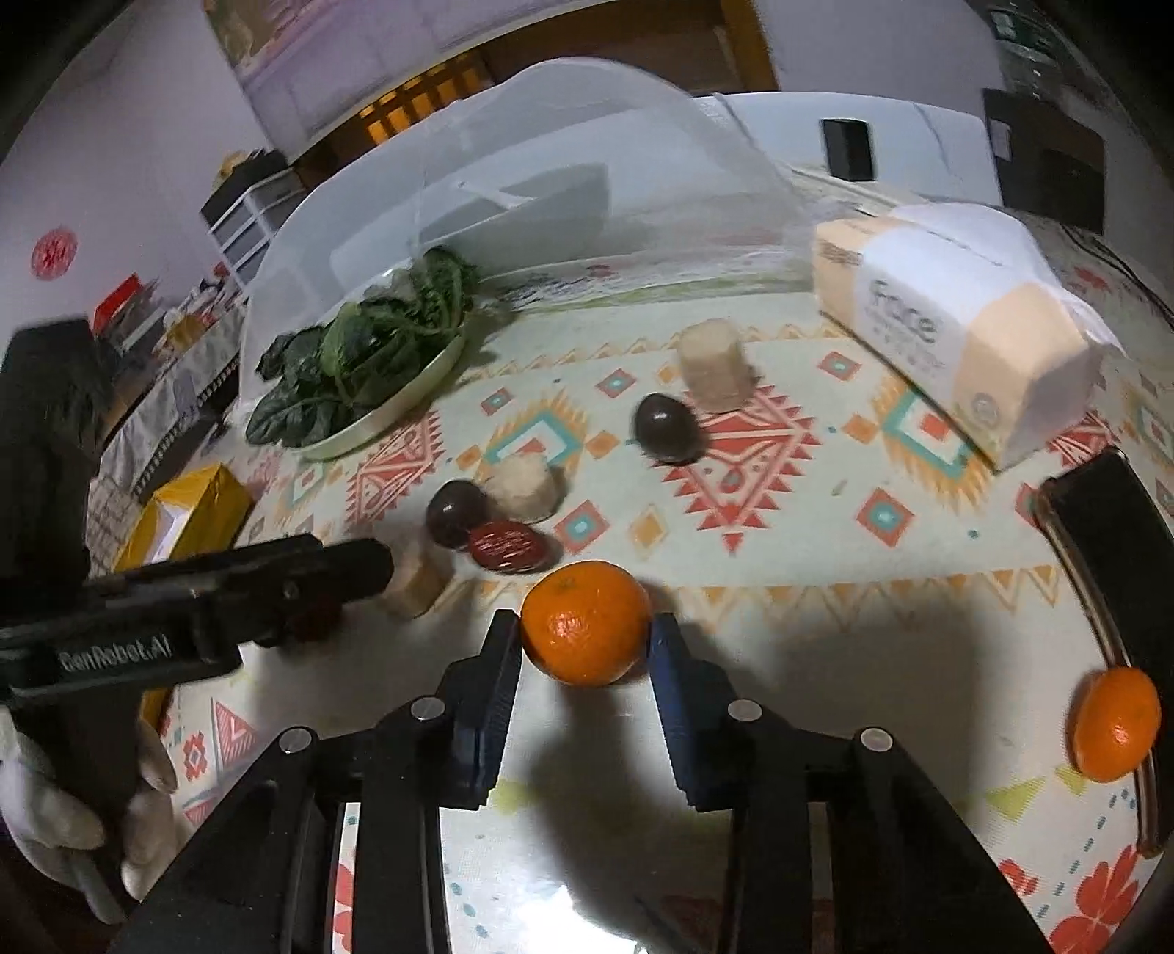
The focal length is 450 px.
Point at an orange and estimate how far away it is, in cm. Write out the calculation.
Pixel: (585, 621)
Opposite edges: (522, 623), (649, 623)
Apparent size = 649 - 522 = 127 px
True size ≈ 3.4 cm
Depth = focal length · true size / apparent size = 450 · 3.4 / 127 = 12.0 cm
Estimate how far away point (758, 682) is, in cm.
11.5
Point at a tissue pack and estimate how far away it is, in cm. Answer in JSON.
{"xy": [931, 296], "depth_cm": 11.8}
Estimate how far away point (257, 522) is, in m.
0.27
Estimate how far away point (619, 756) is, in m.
0.12
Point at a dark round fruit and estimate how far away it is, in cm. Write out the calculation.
Pixel: (666, 428)
Opposite edges: (645, 397), (688, 463)
Apparent size = √((688 - 645)² + (463 - 397)²) = 79 px
True size ≈ 3.1 cm
Depth = focal length · true size / apparent size = 450 · 3.1 / 79 = 17.7 cm
